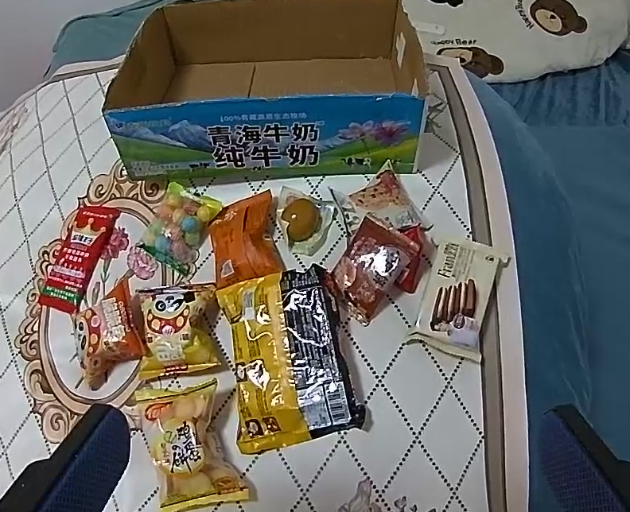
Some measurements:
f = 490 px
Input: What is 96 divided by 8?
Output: It is 12
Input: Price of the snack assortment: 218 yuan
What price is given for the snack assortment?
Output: The snack assortment is priced at 218 yuan.
Input: Seen from the camera, which is farther off, the white biscuit pack seen at (455, 296) or pixel (228, 75)?
Output: Pixel (228, 75)
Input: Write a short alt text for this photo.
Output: Assorted packaged snacks are spread on a patterned tabletop in front of an open cardboard box.
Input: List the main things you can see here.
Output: Snack packets, cardboard box, patterned table covering, pillow, blue fabric, gripper tips
Input: What's the z-distance of the bear-print pillow seen at (534, 25) from the camera?
Output: 106.4 centimetres
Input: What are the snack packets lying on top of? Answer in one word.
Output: Table
Input: Compute the depth of the yellow cracker bag seen at (188, 446) in camera coordinates.
Output: 41.9 centimetres
